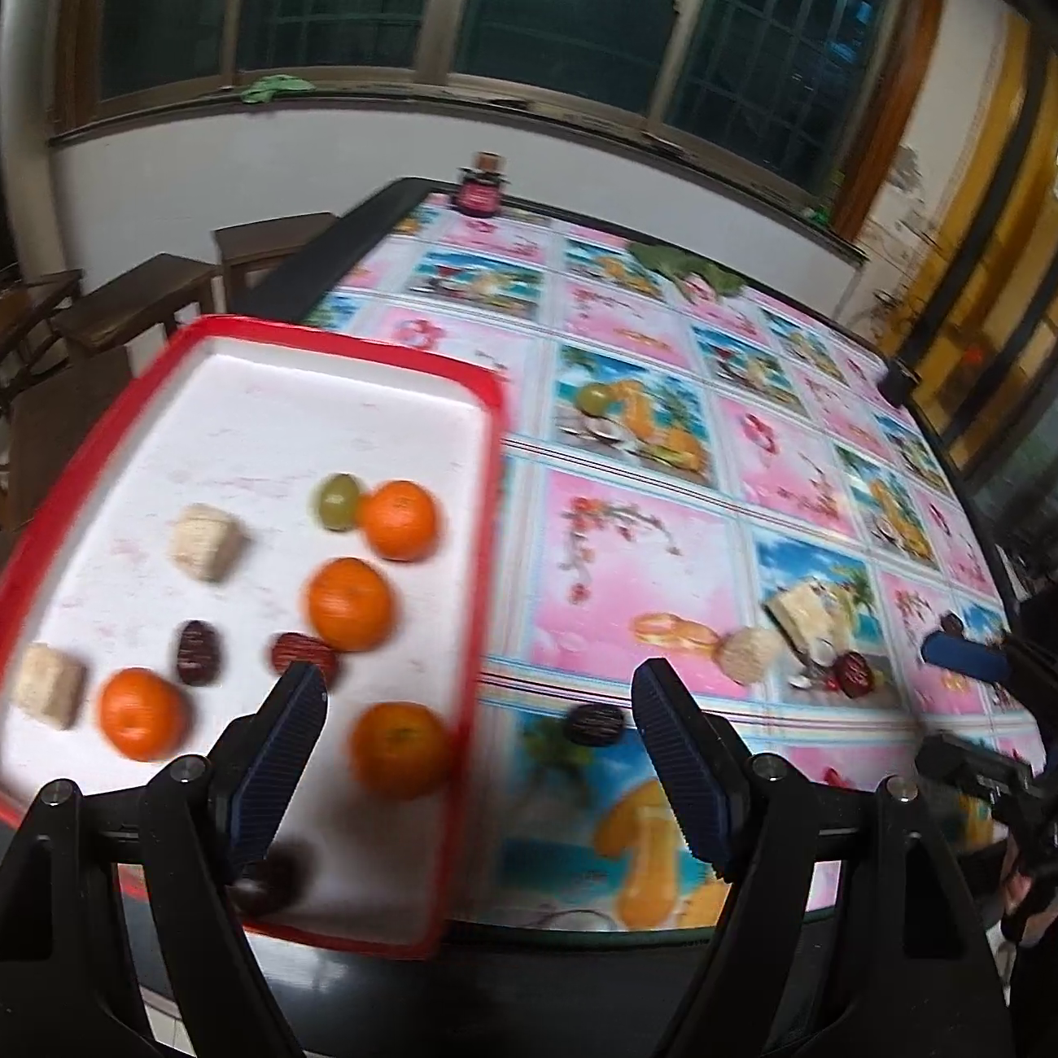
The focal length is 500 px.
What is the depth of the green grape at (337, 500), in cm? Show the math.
Physical size ≈ 2.7 cm
Edges: (330, 530), (344, 473)
Size in the image = √((344 - 330)² + (530 - 473)²) = 59 px
Distance = focal length · physical size / size in the image = 500 · 2.7 / 59 = 22.9 cm
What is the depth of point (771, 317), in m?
0.582
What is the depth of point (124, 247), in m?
1.252
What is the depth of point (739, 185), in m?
1.011
